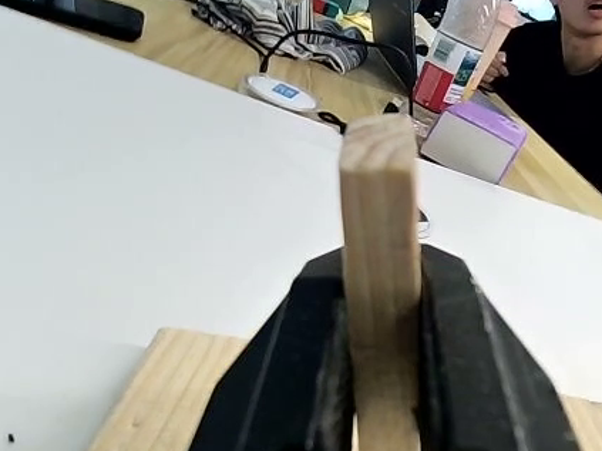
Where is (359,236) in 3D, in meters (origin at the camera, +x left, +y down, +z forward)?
(-0.009, 0.002, 0.063)

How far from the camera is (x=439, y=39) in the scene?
55.3cm

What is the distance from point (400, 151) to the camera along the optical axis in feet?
0.199

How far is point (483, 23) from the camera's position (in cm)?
52.4

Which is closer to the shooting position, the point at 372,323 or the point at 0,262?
the point at 372,323

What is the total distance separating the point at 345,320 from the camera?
0.223 feet

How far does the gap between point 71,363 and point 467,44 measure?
1.827ft

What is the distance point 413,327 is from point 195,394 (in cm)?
11.2

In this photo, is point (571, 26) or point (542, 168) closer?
point (542, 168)

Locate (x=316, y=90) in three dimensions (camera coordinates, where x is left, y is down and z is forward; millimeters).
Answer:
(-19, -162, 515)

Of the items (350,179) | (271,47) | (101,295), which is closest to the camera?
(350,179)

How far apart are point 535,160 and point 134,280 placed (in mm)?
623

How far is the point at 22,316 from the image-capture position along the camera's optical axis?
17.8 cm

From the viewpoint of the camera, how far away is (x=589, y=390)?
23.5 cm

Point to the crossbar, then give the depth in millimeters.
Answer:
[379, 175], 59 millimeters

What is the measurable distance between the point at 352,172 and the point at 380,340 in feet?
0.091

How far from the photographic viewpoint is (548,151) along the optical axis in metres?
0.715

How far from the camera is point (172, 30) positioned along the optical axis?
50.7 cm
